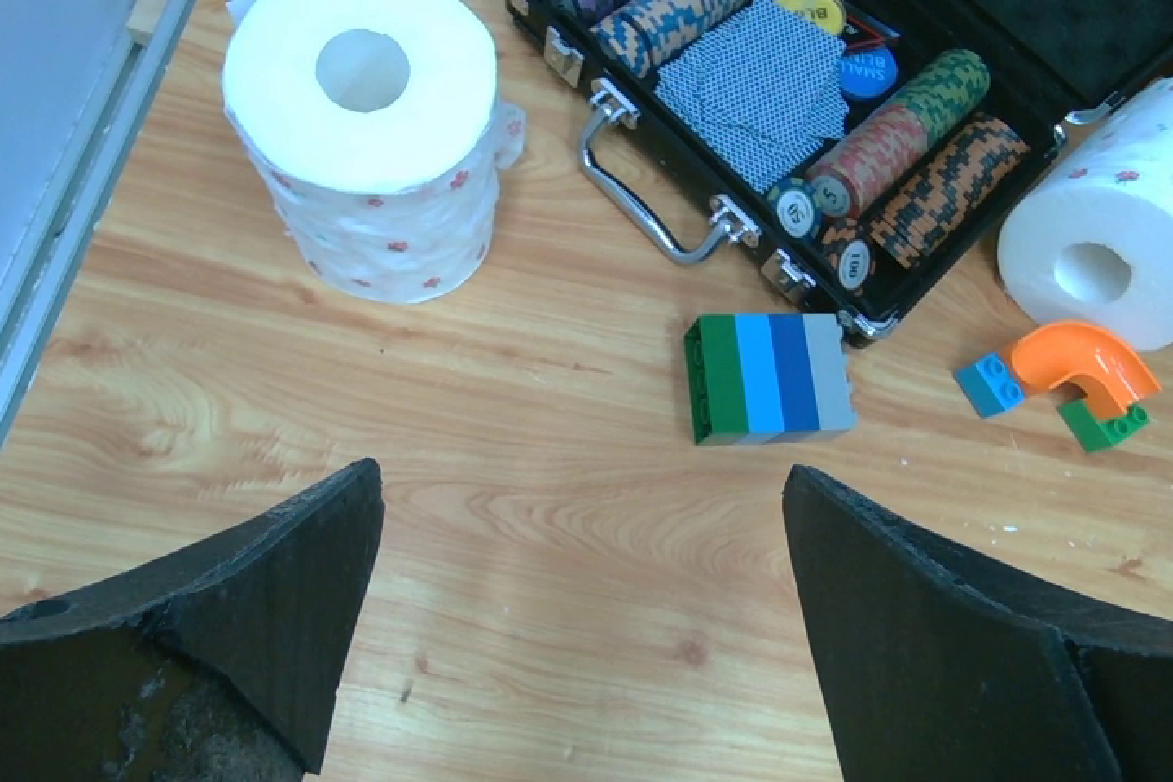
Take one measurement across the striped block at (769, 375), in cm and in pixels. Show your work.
True size: about 6.7 cm
Endpoints: (764, 315), (775, 441)
Size in the image = sqrt((775 - 764)^2 + (441 - 315)^2) = 126 px
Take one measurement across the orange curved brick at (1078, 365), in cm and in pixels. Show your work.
True size: about 8.5 cm
Endpoints: (1016, 343), (1154, 392)
Size in the image = sqrt((1154 - 1016)^2 + (392 - 343)^2) = 146 px
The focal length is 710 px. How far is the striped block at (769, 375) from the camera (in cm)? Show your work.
Distance = focal length * true size / size in the image = 710 * 6.7 / 126 = 37.8 cm
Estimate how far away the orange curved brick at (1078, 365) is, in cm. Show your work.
Distance = focal length * true size / size in the image = 710 * 8.5 / 146 = 41.3 cm
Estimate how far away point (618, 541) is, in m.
0.361
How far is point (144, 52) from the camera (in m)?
0.431
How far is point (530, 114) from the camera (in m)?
0.421
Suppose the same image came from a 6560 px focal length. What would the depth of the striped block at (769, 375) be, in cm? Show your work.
Distance = focal length * true size / size in the image = 6560 * 6.7 / 126 = 348.8 cm
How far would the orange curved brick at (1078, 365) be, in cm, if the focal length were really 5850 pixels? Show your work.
Distance = focal length * true size / size in the image = 5850 * 8.5 / 146 = 340.6 cm
